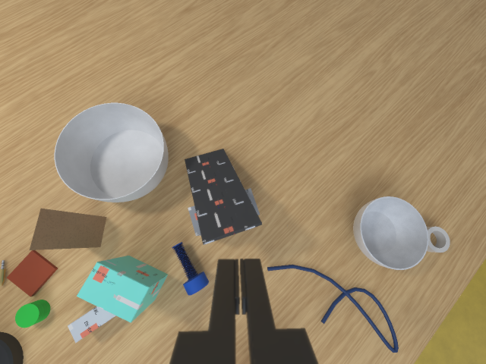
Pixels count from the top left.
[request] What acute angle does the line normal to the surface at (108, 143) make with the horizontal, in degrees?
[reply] 90 deg
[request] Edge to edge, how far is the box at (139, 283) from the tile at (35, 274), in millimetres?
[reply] 94 mm
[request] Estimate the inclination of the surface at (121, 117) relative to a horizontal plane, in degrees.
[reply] 80 deg
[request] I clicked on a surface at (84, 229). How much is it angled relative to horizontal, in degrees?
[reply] 76 deg
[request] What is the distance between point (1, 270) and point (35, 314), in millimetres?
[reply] 97 mm
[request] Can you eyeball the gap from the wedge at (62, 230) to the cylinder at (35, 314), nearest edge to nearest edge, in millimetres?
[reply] 94 mm
